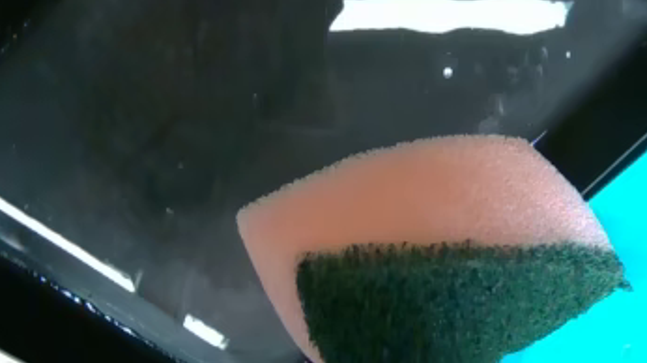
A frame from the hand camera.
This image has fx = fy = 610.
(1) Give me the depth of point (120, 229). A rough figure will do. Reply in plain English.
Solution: Along the camera's viewing axis, point (120, 229) is 25 cm out.
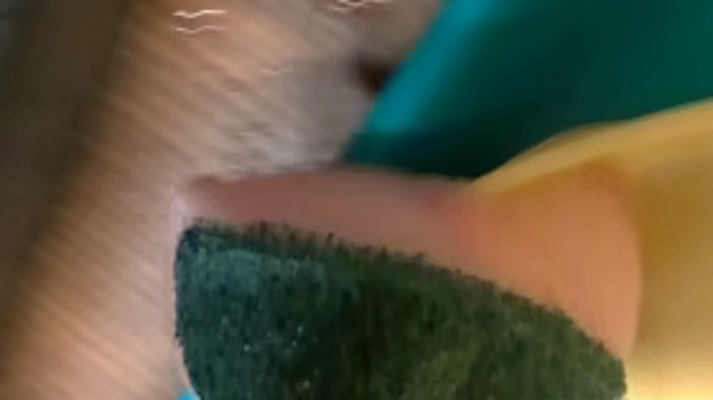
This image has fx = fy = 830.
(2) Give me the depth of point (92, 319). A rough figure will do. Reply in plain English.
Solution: Along the camera's viewing axis, point (92, 319) is 13 cm out.
